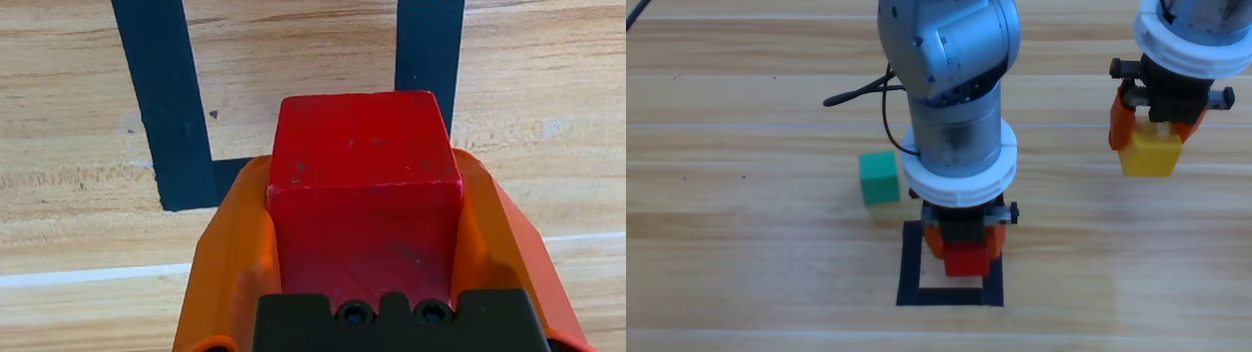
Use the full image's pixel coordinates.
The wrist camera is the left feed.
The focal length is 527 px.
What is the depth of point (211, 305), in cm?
8.9
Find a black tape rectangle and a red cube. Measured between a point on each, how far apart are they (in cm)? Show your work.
Black tape rectangle: at (153, 58), depth ≈ 15.8 cm
Red cube: at (361, 167), depth ≈ 11.0 cm
Difference in the image plane ≈ 6.7 cm
Depth difference = 15.8 − 11.0 = 4.8 cm
Total distance = √(difference in the image plane² + depth difference²) = √(6.7² + 4.8²) = 8.2 cm
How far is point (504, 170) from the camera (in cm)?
18.8
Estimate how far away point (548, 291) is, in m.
0.090
